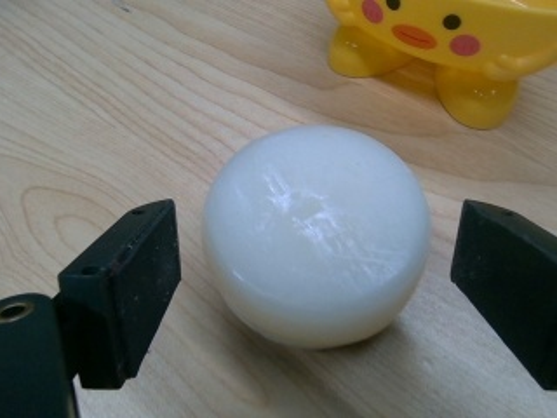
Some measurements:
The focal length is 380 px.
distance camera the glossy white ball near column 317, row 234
97 mm.

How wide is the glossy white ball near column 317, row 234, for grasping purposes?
61 mm.

